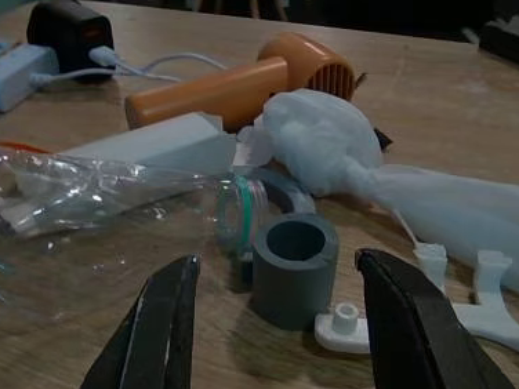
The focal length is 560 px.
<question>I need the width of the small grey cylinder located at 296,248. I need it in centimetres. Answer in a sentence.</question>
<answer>To grasp the small grey cylinder located at 296,248, the gripper must open about 2.7 cm.</answer>
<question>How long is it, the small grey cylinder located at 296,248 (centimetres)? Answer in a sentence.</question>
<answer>The maximum extent of the small grey cylinder located at 296,248 is roughly 3.9 cm.</answer>
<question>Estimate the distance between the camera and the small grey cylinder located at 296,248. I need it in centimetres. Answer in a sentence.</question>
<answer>The small grey cylinder located at 296,248 lies at roughly 20.0 cm from the camera.</answer>
